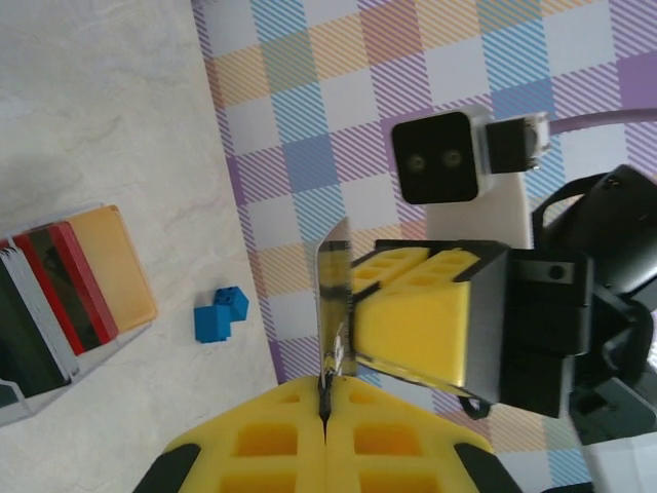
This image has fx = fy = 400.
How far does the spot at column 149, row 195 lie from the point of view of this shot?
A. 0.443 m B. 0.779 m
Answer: A
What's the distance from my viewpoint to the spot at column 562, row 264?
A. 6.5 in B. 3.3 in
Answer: A
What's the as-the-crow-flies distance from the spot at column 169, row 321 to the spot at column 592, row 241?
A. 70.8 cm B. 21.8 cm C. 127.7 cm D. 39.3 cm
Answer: D
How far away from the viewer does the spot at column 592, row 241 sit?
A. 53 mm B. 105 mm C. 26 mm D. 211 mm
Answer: D
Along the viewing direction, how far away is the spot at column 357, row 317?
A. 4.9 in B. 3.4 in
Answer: A
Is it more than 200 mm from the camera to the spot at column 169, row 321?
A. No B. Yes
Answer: B
